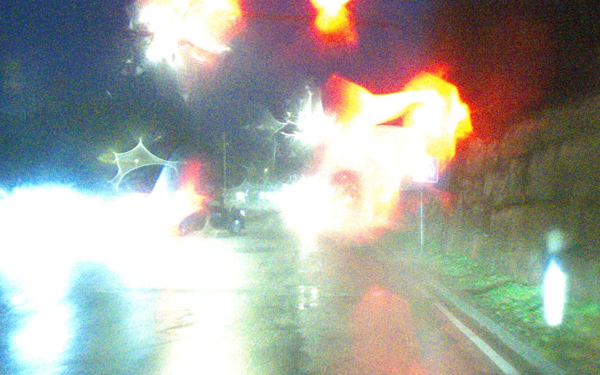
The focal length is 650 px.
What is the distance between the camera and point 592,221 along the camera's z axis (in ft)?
24.7

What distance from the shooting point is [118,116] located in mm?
25635

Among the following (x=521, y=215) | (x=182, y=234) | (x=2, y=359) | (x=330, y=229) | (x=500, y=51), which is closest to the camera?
(x=2, y=359)

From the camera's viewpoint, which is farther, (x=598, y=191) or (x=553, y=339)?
(x=598, y=191)

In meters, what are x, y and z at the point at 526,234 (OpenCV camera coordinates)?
(3.42, 0.68, 9.66)

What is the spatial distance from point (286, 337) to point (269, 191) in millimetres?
69982

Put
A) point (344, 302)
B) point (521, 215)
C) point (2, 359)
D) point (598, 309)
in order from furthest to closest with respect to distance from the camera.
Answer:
point (521, 215)
point (344, 302)
point (598, 309)
point (2, 359)

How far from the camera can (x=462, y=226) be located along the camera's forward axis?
16110 mm

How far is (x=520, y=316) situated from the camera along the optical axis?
287 inches

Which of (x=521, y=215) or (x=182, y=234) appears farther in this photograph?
(x=182, y=234)

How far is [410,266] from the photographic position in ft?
52.7

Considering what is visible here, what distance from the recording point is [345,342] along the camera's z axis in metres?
7.00

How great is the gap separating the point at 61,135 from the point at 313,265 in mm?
14645

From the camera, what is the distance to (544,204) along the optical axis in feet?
29.8

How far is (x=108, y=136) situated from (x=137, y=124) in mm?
1157

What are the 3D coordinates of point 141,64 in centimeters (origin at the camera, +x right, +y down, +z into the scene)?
(-608, -450, 2547)

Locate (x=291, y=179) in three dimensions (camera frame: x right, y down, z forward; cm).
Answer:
(-103, -89, 7730)

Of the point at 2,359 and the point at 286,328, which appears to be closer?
the point at 2,359

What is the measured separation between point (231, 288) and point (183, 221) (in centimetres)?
1293

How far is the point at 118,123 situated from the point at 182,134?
2437 mm

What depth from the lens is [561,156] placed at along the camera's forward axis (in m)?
8.60

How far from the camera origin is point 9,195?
1699 inches

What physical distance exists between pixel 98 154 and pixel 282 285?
16.6 metres
